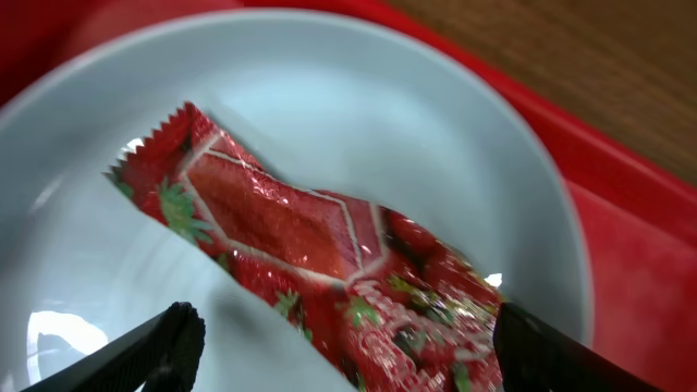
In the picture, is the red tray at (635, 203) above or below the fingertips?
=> Above
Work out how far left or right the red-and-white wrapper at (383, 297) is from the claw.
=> Right: 12 millimeters
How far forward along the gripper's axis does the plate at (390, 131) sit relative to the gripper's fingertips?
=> 35 millimeters
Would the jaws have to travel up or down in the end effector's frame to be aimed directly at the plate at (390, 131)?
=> Up
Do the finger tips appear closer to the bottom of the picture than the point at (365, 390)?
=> No
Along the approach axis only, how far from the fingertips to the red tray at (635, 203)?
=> 47 millimeters
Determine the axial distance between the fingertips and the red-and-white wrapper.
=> 15 millimeters
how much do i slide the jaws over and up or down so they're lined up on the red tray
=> Right: 109 millimeters and up: 12 millimeters
